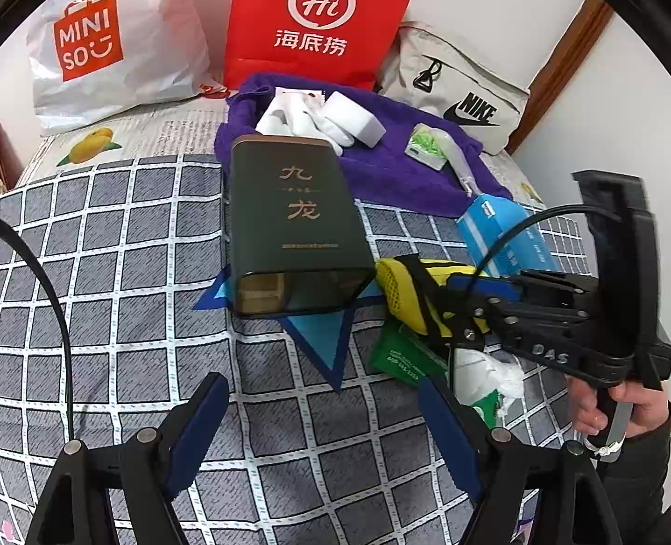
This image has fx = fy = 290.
farther from camera: the dark green box near column 296, row 219 or the white sponge near column 356, row 121? Answer in a sentence.
=> The white sponge is the farther one.
Which of the checked bed cover near column 118, row 280 or the purple towel near column 399, row 172 is the shorter distance from the camera? Answer in a sentence.
=> The checked bed cover sits closer.
Guess how far the small green packet near column 427, row 147 is from the lens. Round it. Tell me briefly.
=> Somewhere near 13 inches.
Can you tell if the green sachet near column 399, row 359 is closer to the camera than pixel column 481, row 185? Return a boolean.
=> true
From where this photo was taken, how far away is pixel column 101, row 404? Round it. Tell me briefly.
=> 5 inches or so.
I need to know which of pixel column 474, row 80 and pixel column 510, row 436 is farther from the camera. Answer in a sentence.
=> That would be pixel column 474, row 80.
